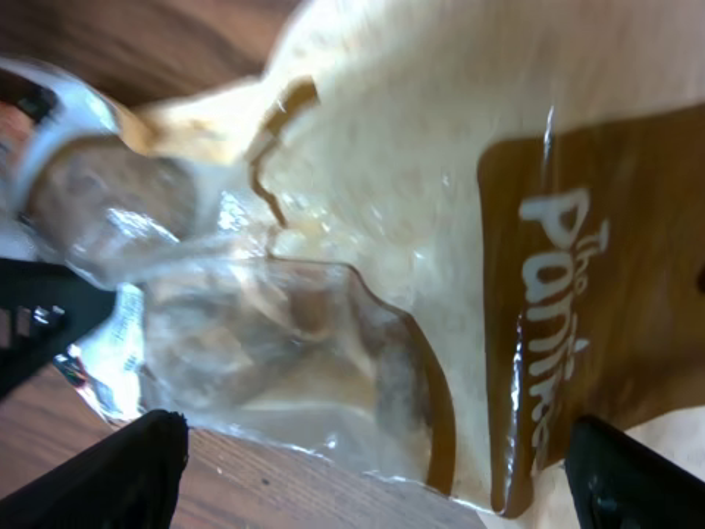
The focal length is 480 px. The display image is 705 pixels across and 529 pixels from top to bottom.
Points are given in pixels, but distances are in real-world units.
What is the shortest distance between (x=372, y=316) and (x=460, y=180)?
4.1 cm

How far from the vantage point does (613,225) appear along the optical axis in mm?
99

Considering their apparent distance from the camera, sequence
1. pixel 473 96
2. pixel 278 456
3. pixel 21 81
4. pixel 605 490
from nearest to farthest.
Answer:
pixel 605 490 → pixel 473 96 → pixel 21 81 → pixel 278 456

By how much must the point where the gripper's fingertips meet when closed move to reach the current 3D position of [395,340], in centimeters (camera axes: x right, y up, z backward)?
(0.6, 1.5, -2.5)

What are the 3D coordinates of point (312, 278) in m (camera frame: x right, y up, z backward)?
(-0.010, -0.004, -0.126)

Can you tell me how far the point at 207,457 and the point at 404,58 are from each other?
161 millimetres

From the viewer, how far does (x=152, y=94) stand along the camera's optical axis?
14.5 cm

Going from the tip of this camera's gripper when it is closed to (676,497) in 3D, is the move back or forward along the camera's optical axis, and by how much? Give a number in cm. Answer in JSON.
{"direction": "back", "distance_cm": 3.5}

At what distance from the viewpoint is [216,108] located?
0.134 metres

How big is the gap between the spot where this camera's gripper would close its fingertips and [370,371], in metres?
0.030

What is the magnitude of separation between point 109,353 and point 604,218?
0.483 feet

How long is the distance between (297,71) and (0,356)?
0.331 feet

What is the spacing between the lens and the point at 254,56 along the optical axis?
0.128m

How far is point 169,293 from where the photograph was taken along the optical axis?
13.8cm

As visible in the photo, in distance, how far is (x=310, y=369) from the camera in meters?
0.130

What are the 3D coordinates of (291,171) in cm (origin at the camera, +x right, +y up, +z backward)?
(-1.6, 2.4, -12.4)

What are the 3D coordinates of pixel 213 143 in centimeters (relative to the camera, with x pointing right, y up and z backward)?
(-3.8, 3.3, -13.3)

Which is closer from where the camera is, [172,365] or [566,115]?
[566,115]

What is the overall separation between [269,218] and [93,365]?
8.4cm

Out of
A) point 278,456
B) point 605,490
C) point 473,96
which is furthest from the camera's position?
point 278,456

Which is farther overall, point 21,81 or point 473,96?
point 21,81

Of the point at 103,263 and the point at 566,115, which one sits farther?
the point at 103,263

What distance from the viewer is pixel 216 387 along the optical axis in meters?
0.135

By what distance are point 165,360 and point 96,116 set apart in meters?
0.069

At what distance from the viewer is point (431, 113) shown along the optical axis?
0.353ft

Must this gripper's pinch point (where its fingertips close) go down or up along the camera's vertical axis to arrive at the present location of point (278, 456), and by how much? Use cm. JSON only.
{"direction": "down", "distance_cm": 3.4}

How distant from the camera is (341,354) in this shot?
0.127 m
